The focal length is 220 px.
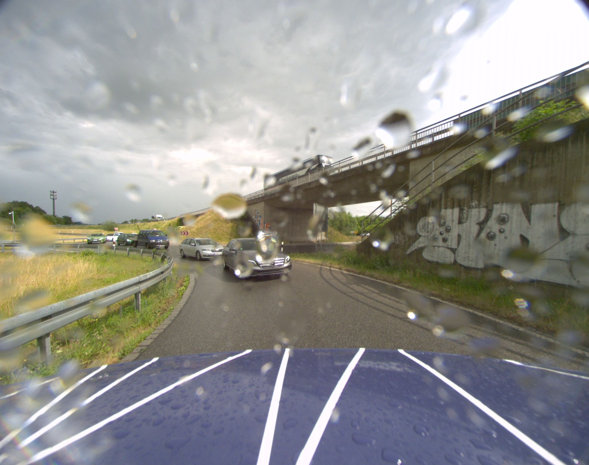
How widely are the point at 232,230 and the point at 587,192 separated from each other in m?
29.9

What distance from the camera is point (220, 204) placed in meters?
42.4

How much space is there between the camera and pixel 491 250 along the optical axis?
6125mm

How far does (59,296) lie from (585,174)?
13171mm

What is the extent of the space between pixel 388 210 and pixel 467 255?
161 inches

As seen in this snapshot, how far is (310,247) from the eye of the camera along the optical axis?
2395cm

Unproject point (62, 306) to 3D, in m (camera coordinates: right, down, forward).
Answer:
(-6.02, 1.93, 5.46)

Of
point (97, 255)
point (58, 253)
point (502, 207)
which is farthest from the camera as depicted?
point (58, 253)

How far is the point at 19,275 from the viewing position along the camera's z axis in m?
9.84

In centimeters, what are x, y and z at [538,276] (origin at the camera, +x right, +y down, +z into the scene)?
(550, 100, 512)

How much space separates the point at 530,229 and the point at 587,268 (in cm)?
120

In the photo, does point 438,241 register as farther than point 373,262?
No

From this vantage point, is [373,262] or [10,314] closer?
[10,314]

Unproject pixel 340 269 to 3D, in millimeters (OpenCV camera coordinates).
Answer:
(1984, 1622, 9573)

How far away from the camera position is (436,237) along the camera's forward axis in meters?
7.77

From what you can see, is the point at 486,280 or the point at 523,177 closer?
the point at 523,177

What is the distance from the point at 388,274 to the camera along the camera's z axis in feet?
27.9

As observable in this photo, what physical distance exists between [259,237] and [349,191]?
49.9 feet

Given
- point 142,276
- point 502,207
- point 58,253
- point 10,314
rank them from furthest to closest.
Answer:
1. point 58,253
2. point 142,276
3. point 502,207
4. point 10,314

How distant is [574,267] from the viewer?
456cm

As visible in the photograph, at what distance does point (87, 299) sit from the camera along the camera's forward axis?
244 inches

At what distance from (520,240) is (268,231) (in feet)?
91.1

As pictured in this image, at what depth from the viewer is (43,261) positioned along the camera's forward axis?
14.2m
